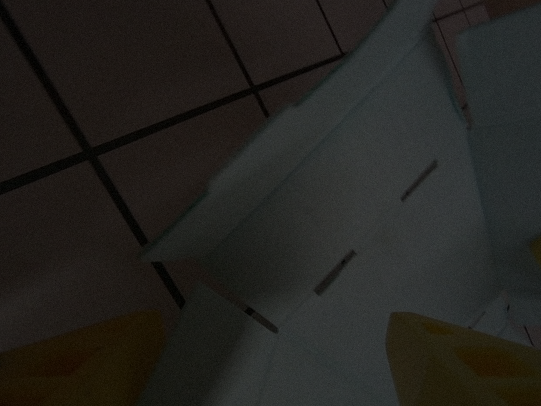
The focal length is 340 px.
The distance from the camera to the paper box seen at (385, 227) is 4.9 in.
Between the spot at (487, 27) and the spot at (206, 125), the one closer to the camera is the spot at (487, 27).
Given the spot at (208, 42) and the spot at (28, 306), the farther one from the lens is the spot at (208, 42).
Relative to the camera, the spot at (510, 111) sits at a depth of 4.4 in.
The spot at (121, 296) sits 5.5 in from the camera.
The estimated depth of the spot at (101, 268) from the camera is 5.4 in.
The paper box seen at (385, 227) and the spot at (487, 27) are 2.6 in apart.
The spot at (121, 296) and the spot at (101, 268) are 0.6 in apart.
